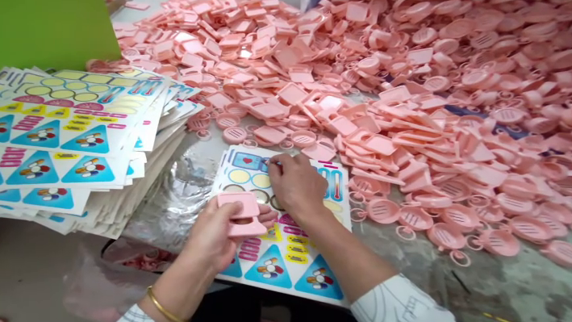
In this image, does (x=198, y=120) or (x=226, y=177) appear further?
(x=198, y=120)

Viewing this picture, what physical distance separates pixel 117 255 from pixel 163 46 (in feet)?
2.629

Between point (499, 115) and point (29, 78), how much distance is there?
37.47 inches

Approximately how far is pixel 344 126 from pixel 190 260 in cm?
42.3

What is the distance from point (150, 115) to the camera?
1.149 ft

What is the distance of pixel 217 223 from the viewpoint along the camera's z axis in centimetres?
29.7

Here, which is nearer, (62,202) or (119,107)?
(62,202)

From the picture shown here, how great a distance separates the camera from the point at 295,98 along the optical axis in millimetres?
551

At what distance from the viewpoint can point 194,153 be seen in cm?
44.5

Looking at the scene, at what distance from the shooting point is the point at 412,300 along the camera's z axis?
29.6 centimetres

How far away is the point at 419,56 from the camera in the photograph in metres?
0.715

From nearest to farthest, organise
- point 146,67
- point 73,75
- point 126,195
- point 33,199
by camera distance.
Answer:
point 33,199
point 126,195
point 73,75
point 146,67

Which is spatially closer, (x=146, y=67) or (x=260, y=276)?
(x=260, y=276)

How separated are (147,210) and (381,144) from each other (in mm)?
438

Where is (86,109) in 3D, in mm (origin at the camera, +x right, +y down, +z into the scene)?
(-295, -103, 326)

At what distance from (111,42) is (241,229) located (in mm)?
589

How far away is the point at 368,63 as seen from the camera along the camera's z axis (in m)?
0.684

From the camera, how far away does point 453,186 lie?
543 mm

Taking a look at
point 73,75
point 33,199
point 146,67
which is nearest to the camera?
point 33,199

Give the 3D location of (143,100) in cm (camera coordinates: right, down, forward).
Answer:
(-23.1, -13.2, 37.7)

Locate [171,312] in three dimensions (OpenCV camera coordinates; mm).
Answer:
(-108, 190, 235)

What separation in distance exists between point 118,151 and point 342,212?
35.3 cm

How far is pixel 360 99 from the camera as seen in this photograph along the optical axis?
70.6 centimetres
